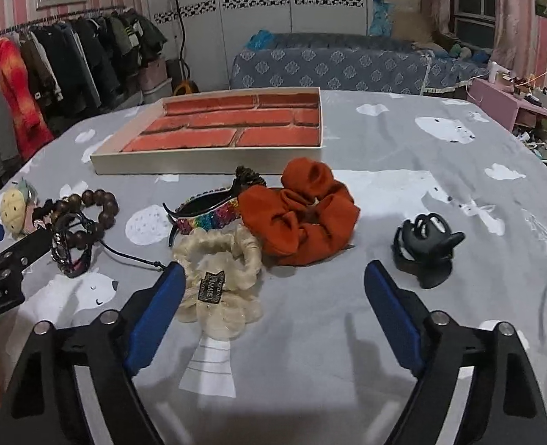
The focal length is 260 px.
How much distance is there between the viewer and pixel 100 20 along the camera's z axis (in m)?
1.237

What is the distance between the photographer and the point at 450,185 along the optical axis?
24.2 centimetres

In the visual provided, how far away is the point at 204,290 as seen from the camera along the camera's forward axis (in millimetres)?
166

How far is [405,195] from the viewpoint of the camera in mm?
239

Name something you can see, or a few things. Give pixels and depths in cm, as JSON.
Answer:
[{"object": "grey polar-bear-print bedsheet", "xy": [421, 147], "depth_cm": 30.3}]

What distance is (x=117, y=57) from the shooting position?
1.528m

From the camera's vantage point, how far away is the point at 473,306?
5.62 inches

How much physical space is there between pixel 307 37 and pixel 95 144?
304.0cm

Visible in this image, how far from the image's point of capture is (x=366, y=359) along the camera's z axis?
0.444 ft

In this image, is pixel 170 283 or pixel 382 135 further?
pixel 382 135

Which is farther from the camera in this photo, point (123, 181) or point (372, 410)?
point (123, 181)

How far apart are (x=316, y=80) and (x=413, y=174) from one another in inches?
54.65

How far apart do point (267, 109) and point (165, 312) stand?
0.426 m

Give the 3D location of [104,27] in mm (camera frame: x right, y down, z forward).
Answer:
(-1323, -1452, 1264)

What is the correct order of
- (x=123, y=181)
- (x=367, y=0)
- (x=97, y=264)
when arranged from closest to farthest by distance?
1. (x=97, y=264)
2. (x=123, y=181)
3. (x=367, y=0)

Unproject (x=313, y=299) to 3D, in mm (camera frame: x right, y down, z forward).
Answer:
(27, 53, 172)

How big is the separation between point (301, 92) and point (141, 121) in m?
0.305

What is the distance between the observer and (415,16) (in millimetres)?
2301
